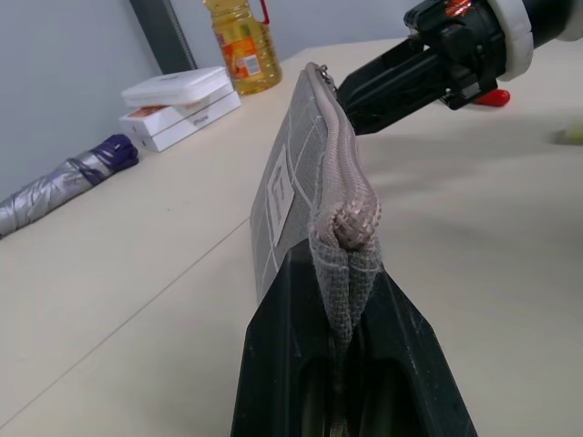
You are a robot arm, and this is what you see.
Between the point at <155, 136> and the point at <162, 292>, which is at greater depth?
the point at <155, 136>
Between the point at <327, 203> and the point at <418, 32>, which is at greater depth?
the point at <418, 32>
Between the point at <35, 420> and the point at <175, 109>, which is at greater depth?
the point at <175, 109>
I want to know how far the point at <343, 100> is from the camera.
23.6 cm
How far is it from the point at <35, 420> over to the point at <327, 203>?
25.4 cm
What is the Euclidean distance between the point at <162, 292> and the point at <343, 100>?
19.9 cm
